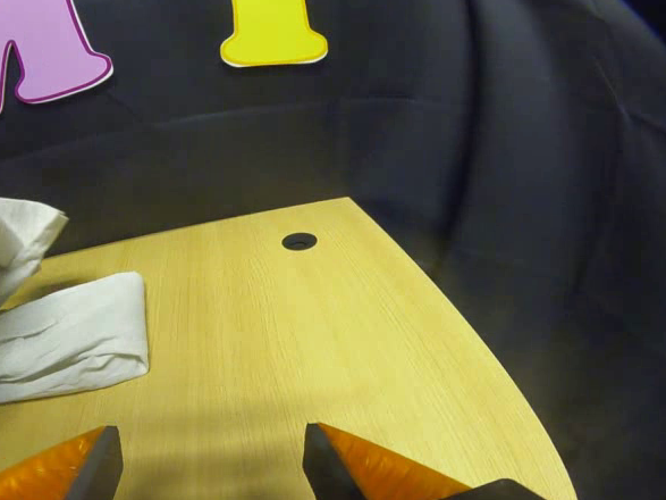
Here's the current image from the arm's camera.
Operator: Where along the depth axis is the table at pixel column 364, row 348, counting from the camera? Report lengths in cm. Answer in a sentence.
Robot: In this image, the depth of the table at pixel column 364, row 348 is roughly 38.0 centimeters.
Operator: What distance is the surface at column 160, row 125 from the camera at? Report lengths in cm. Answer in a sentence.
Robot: In this image, the depth of the surface at column 160, row 125 is roughly 48.9 centimeters.
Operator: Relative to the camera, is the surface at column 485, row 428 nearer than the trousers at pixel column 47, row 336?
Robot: Yep.
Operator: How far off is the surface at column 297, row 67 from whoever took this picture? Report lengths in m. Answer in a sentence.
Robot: Looking through the camera, the surface at column 297, row 67 is about 0.513 meters away.
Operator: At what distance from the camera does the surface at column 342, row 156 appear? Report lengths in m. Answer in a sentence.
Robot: Measured from the camera, the surface at column 342, row 156 is 0.655 meters away.
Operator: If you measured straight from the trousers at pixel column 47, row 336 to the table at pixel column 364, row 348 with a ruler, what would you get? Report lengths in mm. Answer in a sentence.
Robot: Taking depth into account, the trousers at pixel column 47, row 336 and the table at pixel column 364, row 348 are 383 millimeters apart.
